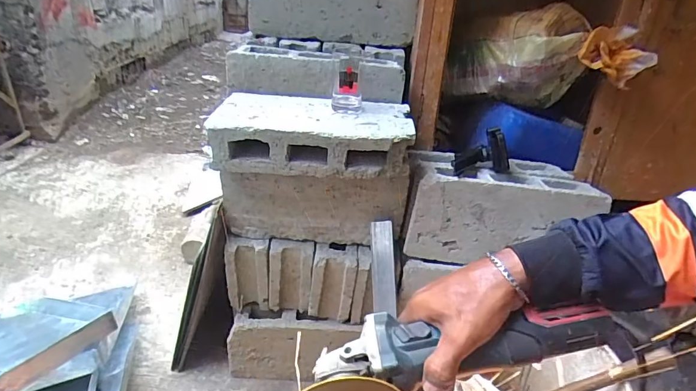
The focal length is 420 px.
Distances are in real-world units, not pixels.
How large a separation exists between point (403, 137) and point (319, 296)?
42.5 centimetres

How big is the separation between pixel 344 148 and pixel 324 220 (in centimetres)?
21.9

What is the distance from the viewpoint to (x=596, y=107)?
1.03 metres

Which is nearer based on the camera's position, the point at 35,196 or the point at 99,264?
the point at 99,264

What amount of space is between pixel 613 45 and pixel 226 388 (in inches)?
47.58

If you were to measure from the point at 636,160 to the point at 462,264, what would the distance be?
0.56 metres

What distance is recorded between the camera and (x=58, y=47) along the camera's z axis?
2.09 m

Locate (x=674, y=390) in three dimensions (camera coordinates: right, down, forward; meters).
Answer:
(0.940, 0.562, 1.209)

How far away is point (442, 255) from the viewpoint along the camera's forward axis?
36.21 inches

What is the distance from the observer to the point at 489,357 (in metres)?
0.36

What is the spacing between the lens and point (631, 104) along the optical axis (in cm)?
102.2

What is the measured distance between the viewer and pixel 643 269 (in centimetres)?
34.8

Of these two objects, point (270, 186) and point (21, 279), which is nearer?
point (270, 186)

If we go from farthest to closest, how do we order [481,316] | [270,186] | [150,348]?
[150,348] → [270,186] → [481,316]

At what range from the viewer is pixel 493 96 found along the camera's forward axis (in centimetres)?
107.8

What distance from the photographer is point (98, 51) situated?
7.998 ft

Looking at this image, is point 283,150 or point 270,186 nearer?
point 283,150

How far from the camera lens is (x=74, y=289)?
1.33 meters

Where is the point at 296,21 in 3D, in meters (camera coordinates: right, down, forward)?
(-0.122, -0.413, 1.001)

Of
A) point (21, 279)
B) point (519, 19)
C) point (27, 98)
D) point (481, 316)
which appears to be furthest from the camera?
point (27, 98)

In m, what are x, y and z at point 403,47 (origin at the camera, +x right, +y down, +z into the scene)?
(0.138, -0.369, 1.049)

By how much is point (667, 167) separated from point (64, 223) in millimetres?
1987

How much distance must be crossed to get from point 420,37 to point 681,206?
694 mm
